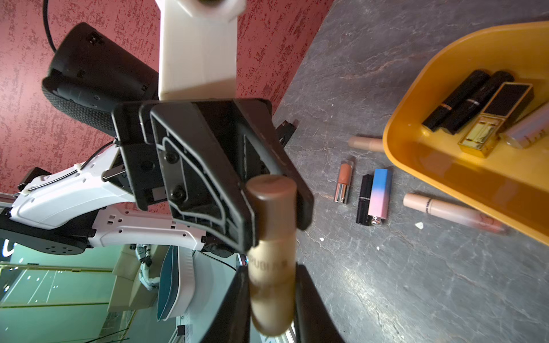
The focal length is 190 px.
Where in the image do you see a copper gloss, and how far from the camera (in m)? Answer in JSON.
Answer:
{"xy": [345, 180], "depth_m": 0.346}

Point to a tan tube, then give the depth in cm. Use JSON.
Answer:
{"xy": [365, 143], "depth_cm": 33.7}

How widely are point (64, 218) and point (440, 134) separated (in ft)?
1.758

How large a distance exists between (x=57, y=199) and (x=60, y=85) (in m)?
0.173

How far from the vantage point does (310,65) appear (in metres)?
0.575

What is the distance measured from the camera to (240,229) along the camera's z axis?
0.214 ft

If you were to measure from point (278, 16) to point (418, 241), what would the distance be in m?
0.659

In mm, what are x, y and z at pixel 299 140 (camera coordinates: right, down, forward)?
(76, -68, 510)

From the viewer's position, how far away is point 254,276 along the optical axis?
0.077 metres

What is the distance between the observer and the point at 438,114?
0.258 meters

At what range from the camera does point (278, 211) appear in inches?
2.70

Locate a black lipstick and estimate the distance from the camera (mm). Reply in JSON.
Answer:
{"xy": [365, 199], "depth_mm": 305}

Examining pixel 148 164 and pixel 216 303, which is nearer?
pixel 148 164

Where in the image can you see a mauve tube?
(528, 127)

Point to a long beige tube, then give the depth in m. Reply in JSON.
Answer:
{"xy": [445, 210], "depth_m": 0.227}

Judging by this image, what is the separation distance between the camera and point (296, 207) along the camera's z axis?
0.079 m

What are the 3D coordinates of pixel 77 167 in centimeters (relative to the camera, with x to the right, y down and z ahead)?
(-24.4, 0.0, 24.2)

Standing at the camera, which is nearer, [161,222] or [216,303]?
[161,222]

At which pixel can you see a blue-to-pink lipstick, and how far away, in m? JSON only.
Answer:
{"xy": [381, 193], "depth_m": 0.288}

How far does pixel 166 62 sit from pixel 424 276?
0.332 m

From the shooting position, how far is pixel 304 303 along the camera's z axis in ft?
0.228

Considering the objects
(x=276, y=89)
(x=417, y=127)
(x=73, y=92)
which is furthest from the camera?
(x=276, y=89)

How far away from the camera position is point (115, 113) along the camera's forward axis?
0.102m
